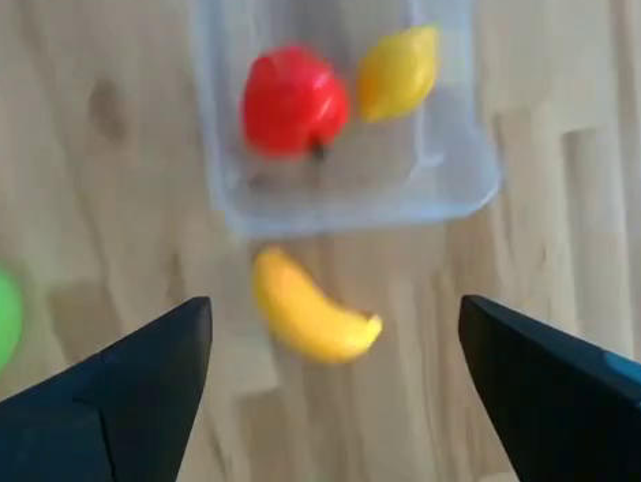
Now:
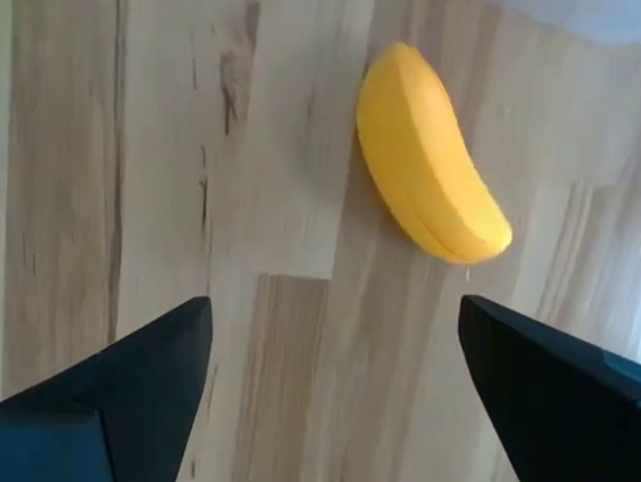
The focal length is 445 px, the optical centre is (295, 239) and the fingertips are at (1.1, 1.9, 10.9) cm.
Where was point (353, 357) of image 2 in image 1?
[313, 430]
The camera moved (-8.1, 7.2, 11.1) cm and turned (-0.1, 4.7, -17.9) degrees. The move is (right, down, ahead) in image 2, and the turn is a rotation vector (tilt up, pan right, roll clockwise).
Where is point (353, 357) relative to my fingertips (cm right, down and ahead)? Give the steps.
Same point in image 1: (313, 430)
Lens distortion: small
Corrected for the turn = (313, 430) rotated by (0.1, -4.7, 17.9) degrees = (217, 421)
Shift in x = 217 - 353 = -136 px
Pixels from centre = 217 - 295 = -78 px
Depth = (focal length · move right - pixels from centre · move ahead) / shift = (445 · (-8.1) - (-78) · 11.1) / (-136) = (-3604.5 - (-865.8)) / (-136) = -2738.7 / (-136) = 20.1 cm
Right of the camera = (x - centre x) · depth / focal length = (353 - 295) · 20.1 / 445 = 2.6 cm
Down from the camera = (y - centre y) · depth / focal length = (357 - 239) · 20.1 / 445 = 5.3 cm
From the fingertips = (right, down, depth) - fingertips = (2.6, 5.3, 20.1) - (1.1, 1.9, 10.9) = (1.5, 3.4, 9.2) cm
Between the fingers? no
